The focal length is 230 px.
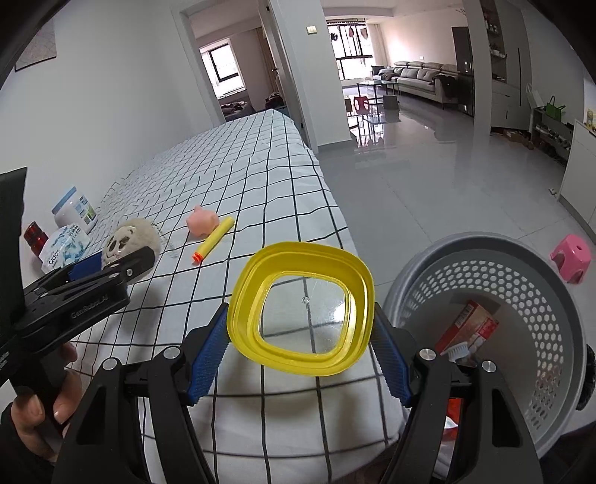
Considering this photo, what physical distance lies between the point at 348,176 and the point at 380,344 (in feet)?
5.921

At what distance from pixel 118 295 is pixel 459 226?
1.492 m

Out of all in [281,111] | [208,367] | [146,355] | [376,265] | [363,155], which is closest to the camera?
[208,367]

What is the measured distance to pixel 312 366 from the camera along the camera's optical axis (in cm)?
9.2

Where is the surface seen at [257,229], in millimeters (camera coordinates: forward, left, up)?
(262, 48, 28)

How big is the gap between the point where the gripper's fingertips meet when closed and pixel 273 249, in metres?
0.042

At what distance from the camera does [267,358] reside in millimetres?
96

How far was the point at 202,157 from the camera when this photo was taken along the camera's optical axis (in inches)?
22.53

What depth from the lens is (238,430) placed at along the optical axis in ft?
0.386

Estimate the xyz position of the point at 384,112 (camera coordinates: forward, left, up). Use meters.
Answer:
(2.999, -1.374, 2.286)

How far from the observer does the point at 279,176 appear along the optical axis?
0.341m

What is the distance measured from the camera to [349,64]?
4491 mm

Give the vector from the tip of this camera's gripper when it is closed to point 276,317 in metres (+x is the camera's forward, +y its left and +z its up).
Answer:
(0.048, 0.019, -0.014)

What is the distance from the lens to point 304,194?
0.959 ft

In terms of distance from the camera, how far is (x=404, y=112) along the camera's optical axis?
2.877 m

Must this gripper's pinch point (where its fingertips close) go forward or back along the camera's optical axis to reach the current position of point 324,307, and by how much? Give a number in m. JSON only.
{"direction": "forward", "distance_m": 0.044}

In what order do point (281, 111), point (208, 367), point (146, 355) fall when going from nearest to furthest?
point (208, 367)
point (146, 355)
point (281, 111)

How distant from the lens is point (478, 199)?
4.058 feet

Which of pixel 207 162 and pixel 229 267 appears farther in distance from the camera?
pixel 207 162

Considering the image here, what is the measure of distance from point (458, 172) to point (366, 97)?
8.948 ft

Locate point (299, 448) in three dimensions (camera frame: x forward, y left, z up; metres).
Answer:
(0.104, 0.000, -0.120)

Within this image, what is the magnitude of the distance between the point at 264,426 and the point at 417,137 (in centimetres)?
280.6

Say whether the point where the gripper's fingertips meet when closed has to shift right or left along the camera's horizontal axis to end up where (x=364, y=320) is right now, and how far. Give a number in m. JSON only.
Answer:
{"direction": "right", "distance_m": 0.029}

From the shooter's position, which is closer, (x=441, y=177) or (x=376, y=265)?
(x=376, y=265)

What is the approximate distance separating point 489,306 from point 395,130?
109.21 inches

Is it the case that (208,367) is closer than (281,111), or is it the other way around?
(208,367)

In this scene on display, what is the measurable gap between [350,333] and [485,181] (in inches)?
81.32
